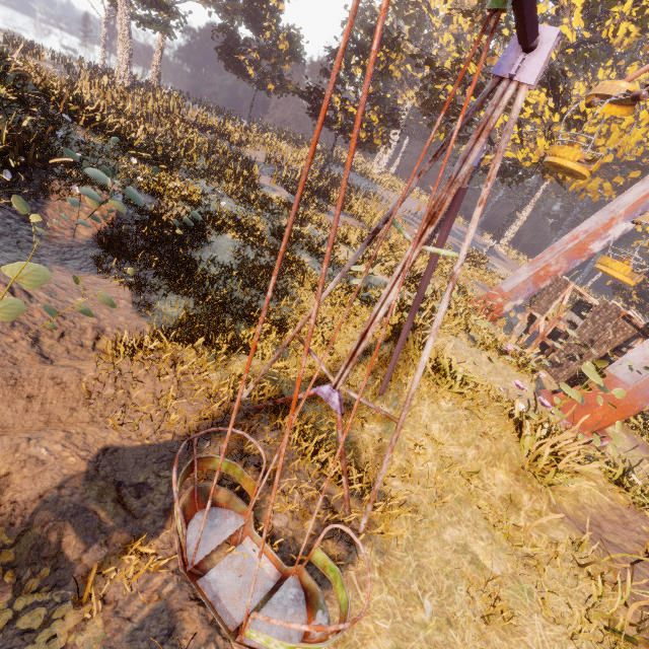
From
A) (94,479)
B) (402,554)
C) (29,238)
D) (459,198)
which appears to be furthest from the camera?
(29,238)

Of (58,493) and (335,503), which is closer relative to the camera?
(58,493)

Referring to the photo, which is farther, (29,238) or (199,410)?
(29,238)

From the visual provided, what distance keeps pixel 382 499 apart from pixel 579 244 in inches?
693

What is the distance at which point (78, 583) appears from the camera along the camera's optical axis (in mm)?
3598

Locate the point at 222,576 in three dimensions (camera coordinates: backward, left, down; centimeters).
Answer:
(-387, 122, 300)

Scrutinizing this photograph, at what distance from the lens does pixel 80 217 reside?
32.0ft

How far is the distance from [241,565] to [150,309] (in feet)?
21.3

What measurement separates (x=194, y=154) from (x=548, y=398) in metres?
21.9

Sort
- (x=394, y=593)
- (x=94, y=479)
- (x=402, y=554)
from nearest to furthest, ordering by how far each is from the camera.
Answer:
(x=94, y=479) < (x=394, y=593) < (x=402, y=554)

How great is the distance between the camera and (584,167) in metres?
11.1

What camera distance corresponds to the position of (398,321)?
11539 mm

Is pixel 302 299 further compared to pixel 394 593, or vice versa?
pixel 302 299

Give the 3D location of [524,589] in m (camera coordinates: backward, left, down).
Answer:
(-5.25, -3.24, 4.29)

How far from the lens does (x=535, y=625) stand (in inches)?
190

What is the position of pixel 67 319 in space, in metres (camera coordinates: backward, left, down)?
(-6.81, 5.40, -0.10)

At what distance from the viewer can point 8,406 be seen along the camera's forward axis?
5062 mm

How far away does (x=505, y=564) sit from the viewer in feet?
18.4

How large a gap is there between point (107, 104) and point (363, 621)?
2901 cm

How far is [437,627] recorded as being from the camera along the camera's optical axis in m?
4.32

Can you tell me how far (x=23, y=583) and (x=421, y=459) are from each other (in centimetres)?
627

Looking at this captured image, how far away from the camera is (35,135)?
31.9 feet

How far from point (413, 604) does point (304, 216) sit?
18.5 m
